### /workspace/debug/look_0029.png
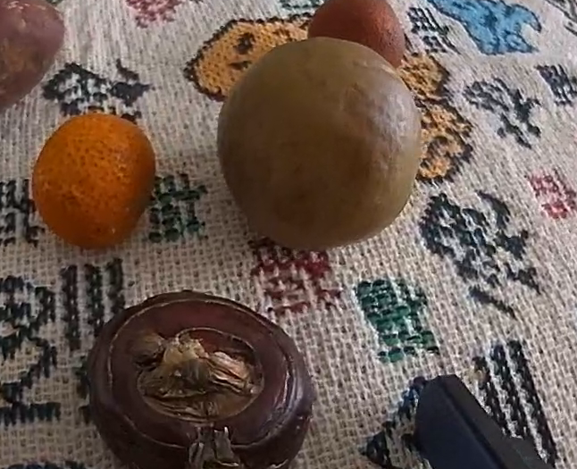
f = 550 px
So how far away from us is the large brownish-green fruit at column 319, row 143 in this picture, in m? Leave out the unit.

0.111

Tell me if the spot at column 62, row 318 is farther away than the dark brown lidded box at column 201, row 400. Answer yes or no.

yes

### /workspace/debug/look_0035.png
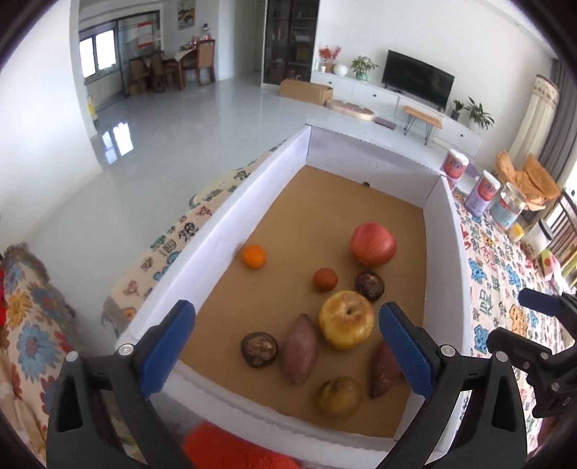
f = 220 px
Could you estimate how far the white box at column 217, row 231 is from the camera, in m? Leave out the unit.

0.227

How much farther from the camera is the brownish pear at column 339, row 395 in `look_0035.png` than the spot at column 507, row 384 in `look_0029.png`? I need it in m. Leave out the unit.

0.044

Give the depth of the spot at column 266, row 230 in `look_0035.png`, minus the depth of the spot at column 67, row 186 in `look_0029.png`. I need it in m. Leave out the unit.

0.240

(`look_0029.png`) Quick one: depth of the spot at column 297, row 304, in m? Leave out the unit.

0.130

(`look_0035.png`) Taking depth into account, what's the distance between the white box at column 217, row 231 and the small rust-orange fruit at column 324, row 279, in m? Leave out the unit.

0.141

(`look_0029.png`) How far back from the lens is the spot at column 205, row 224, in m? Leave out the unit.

0.141

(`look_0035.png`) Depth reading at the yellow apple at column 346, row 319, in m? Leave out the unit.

0.217

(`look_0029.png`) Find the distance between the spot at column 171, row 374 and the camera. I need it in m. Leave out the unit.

0.092

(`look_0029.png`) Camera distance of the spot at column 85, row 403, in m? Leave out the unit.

0.109

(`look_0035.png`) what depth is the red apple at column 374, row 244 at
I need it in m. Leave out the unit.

0.284

